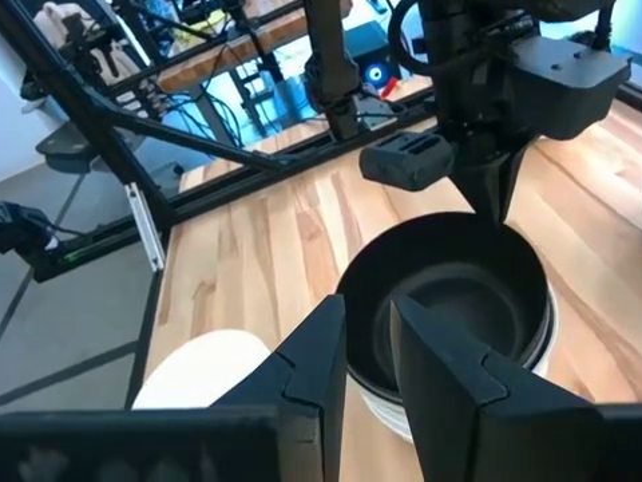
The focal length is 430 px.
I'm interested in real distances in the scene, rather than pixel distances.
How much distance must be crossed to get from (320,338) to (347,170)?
652mm

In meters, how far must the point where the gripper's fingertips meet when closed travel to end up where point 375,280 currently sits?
0.275

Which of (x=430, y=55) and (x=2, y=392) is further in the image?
(x=2, y=392)

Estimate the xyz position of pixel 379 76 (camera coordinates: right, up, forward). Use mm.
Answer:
(288, 804, 2113)

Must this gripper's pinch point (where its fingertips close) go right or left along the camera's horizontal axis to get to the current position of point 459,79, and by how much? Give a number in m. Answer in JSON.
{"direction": "right", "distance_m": 0.071}

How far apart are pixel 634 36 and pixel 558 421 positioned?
292.7 centimetres

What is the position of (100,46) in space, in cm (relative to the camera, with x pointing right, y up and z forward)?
(-88.1, 78.1, 175.3)

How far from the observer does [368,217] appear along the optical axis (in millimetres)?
611

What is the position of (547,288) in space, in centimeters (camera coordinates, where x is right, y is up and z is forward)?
(14.8, -3.1, 27.7)

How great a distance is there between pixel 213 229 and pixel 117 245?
0.210 m

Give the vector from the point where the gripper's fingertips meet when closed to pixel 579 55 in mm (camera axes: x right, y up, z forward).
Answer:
(131, 122, 126)

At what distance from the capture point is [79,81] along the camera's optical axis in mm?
634

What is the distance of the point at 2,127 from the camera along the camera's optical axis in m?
3.596

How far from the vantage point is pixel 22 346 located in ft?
7.205

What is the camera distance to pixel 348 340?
344mm

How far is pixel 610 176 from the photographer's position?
50.0 cm

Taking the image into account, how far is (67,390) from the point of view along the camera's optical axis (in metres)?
1.838

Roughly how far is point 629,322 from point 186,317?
51.2cm

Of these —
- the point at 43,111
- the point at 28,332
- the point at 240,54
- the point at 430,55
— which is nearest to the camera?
the point at 430,55

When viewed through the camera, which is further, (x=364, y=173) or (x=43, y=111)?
(x=43, y=111)

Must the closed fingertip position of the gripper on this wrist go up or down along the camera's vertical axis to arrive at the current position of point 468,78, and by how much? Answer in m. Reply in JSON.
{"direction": "up", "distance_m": 0.118}

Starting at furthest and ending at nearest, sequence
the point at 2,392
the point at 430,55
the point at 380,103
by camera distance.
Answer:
the point at 2,392 > the point at 380,103 > the point at 430,55

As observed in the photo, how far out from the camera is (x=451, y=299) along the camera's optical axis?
375 mm

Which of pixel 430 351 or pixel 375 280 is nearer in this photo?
pixel 430 351

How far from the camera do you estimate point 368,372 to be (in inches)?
13.19

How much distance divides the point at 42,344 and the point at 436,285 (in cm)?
232.6

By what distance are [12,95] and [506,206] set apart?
4.244m
